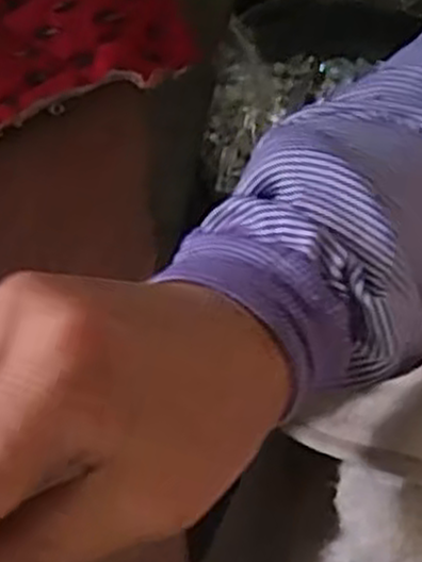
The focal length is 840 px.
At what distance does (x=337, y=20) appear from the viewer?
1.17 metres

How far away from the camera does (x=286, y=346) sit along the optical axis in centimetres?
24.9

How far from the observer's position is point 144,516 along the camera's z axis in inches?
8.54

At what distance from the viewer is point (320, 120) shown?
316 millimetres

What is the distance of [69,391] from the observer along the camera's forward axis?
191mm

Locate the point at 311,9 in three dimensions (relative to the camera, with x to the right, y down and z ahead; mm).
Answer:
(136, -375, 1154)

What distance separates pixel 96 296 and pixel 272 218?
9.0cm

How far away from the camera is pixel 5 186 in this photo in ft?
1.24

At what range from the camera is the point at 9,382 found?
19.3 cm

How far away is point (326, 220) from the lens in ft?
0.89

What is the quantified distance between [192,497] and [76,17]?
0.898ft

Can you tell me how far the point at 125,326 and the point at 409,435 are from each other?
0.421 feet

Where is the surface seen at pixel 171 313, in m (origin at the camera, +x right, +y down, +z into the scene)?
(-0.011, 0.008, 0.224)

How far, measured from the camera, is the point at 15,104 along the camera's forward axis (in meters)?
0.38

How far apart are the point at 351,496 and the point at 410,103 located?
14.8 cm

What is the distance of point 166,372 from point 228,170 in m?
0.68

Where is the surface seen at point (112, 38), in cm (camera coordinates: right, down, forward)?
(-4.9, -12.1, 40.8)
